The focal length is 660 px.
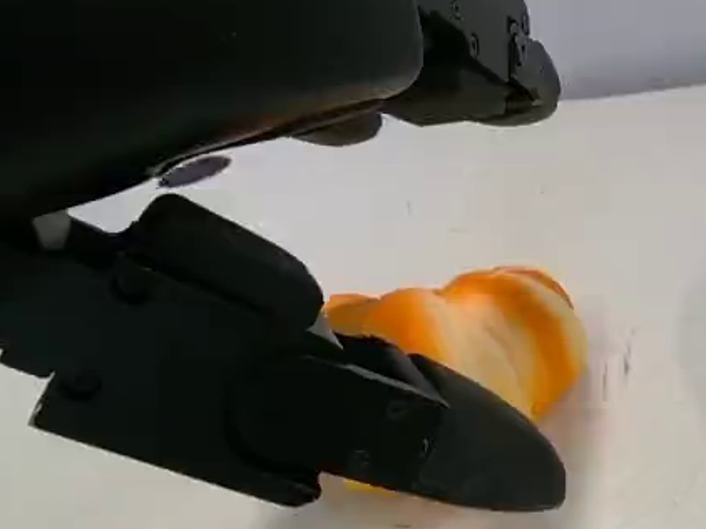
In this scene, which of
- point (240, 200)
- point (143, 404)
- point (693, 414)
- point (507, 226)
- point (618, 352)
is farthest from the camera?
point (240, 200)

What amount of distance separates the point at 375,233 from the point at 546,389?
0.577ft

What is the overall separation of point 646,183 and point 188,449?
0.30m

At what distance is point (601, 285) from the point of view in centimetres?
26.5

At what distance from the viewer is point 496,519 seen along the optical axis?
0.19 meters

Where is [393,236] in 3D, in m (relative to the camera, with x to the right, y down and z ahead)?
(0.022, -0.015, 0.349)

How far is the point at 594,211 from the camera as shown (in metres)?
0.31

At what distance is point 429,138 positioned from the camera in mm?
457

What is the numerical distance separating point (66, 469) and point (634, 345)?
21.7 centimetres

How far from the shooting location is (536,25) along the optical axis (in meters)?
0.46

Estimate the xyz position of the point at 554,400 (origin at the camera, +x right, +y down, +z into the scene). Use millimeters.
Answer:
(65, 44, 207)

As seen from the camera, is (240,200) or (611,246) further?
(240,200)

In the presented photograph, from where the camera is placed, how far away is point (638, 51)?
44.1 cm

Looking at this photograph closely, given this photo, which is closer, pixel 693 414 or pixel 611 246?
pixel 693 414

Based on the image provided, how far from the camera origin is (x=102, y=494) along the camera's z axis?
9.67 inches

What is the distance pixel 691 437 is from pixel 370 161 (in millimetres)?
301

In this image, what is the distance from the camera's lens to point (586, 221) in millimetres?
309

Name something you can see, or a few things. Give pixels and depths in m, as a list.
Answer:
- roll (465, 335): 0.189 m
